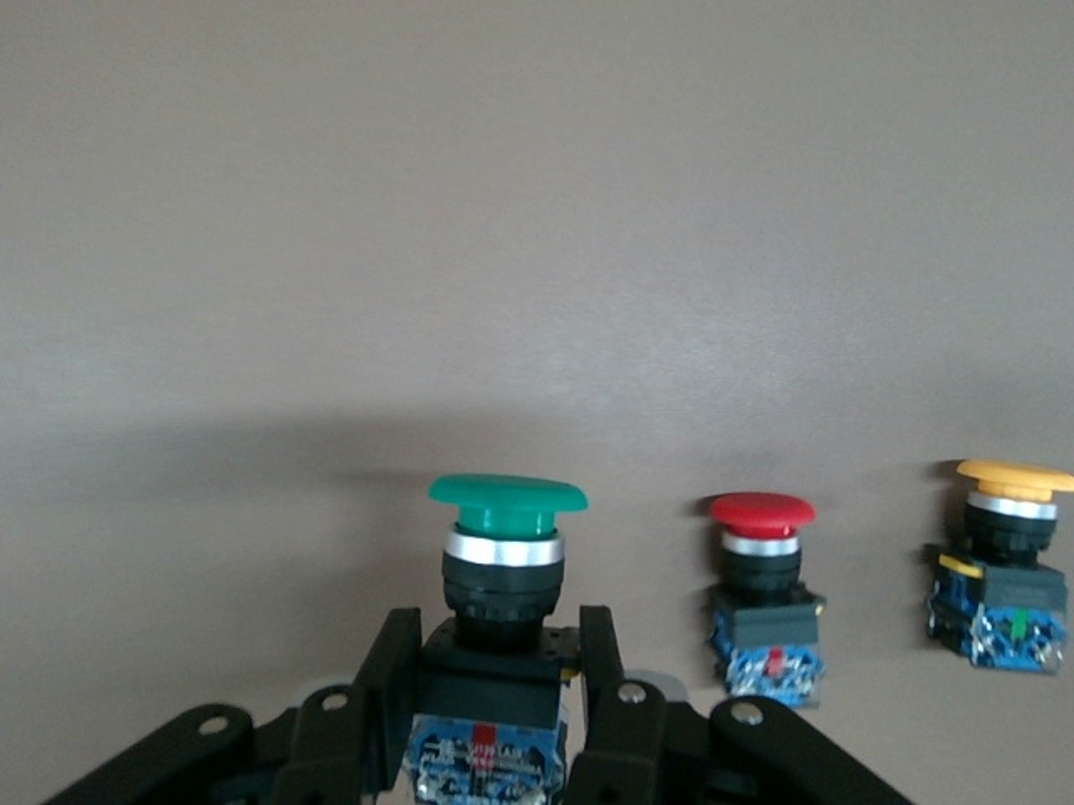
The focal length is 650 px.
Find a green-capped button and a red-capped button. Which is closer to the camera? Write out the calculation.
Green-capped button: pixel (500, 507), depth ≈ 14.1 cm
Red-capped button: pixel (759, 515), depth ≈ 23.7 cm
Depths: 14.1 < 23.7
Closer to the camera: green-capped button
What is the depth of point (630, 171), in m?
0.262
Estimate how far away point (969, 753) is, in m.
0.270
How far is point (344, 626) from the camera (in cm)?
25.9
